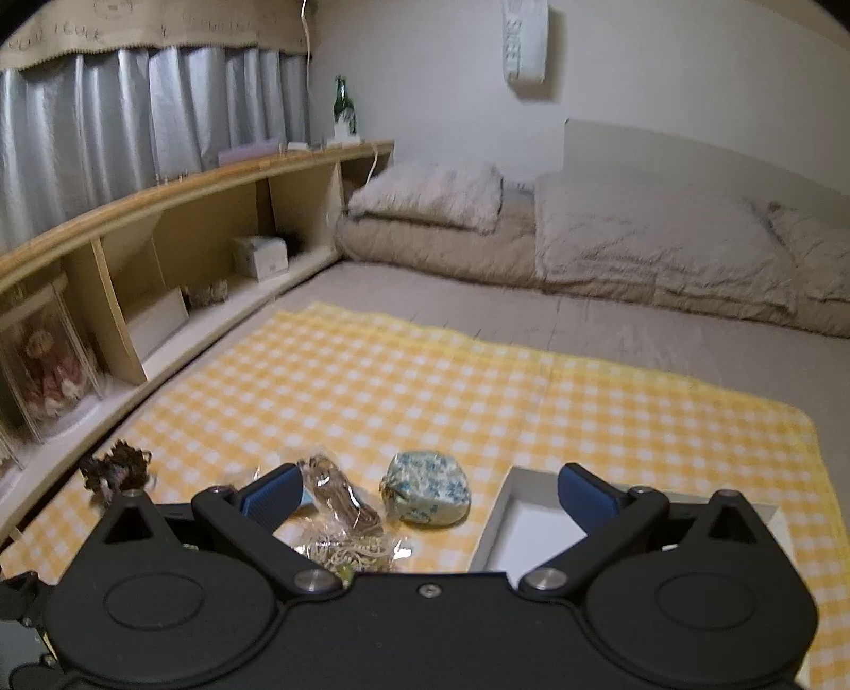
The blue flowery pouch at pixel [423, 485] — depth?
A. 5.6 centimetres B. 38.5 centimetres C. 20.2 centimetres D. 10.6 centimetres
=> B. 38.5 centimetres
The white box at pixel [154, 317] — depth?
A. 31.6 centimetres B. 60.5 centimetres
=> B. 60.5 centimetres
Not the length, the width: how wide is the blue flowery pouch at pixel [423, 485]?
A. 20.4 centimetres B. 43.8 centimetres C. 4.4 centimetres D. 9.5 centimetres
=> D. 9.5 centimetres
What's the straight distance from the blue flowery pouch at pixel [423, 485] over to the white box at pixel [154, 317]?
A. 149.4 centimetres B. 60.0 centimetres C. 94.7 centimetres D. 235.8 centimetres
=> B. 60.0 centimetres
